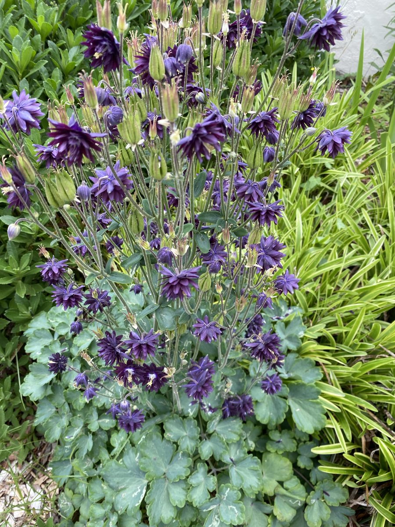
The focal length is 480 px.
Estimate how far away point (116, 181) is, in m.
0.410
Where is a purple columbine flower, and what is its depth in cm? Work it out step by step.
Pixel: (73, 141)
Edge pixels: (50, 128), (99, 151)
Span in pixels = sqrt((99 - 50)^2 + (151 - 128)^2) = 54 px
Physical span ≈ 3.9 cm
Depth = focal length * physical span / span in pixels = 480 * 3.9 / 54 = 34.7 cm
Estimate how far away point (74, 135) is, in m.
0.353
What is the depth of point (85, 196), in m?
0.423
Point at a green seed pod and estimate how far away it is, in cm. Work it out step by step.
Pixel: (242, 59)
Edge pixels: (238, 76), (245, 40)
Span in pixels = sqrt((245 - 238)^2 + (76 - 40)^2) = 37 px
Physical span ≈ 3.2 cm
Depth = focal length * physical span / span in pixels = 480 * 3.2 / 37 = 41.5 cm
